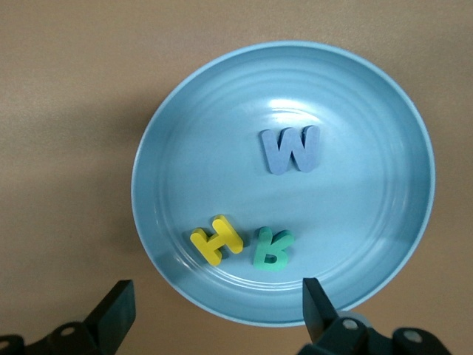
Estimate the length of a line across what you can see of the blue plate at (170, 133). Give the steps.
True size ~ 19.6 cm
Edges: (136, 229), (429, 136)
Size in pixels = sqrt((429 - 136)**2 + (229 - 136)**2) = 307 px
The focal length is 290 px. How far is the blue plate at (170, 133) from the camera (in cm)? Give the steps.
Depth = focal length * true size / size in pixels = 290 * 19.6 / 307 = 18.5 cm
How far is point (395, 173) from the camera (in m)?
0.20
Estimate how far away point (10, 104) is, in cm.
19.2
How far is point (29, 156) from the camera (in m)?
0.20
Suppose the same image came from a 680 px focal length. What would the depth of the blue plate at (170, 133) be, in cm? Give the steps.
Depth = focal length * true size / size in pixels = 680 * 19.6 / 307 = 43.4 cm
